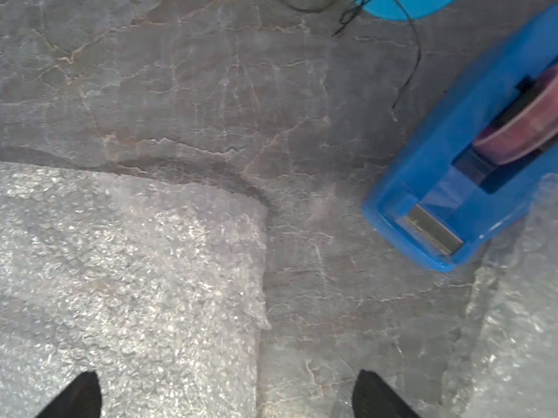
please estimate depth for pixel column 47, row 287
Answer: Approx. 22.0 centimetres
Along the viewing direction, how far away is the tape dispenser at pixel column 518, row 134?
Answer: Approx. 14.8 centimetres
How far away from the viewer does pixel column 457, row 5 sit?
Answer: Approx. 20.2 centimetres
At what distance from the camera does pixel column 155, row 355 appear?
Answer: Approx. 21.3 centimetres
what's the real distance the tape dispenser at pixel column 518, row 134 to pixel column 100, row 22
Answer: Approx. 25.8 centimetres
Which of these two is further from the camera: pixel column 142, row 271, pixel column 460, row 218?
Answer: Pixel column 142, row 271
